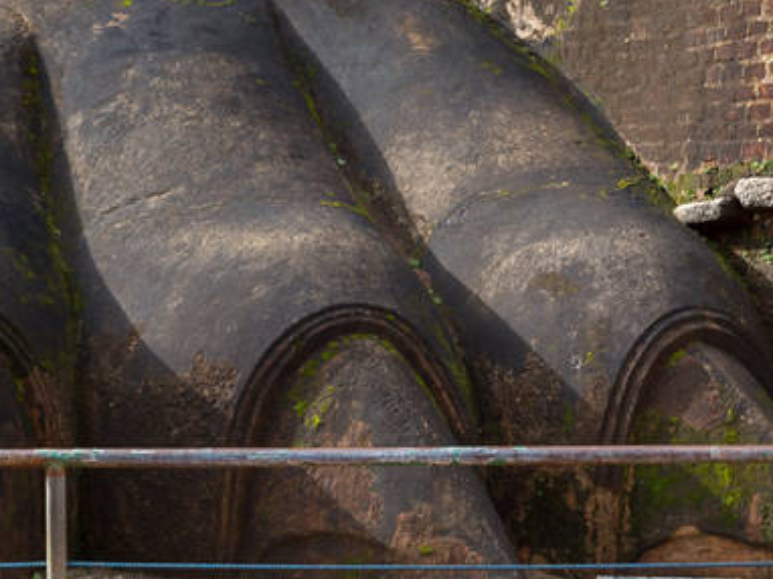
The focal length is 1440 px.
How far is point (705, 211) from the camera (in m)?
6.027
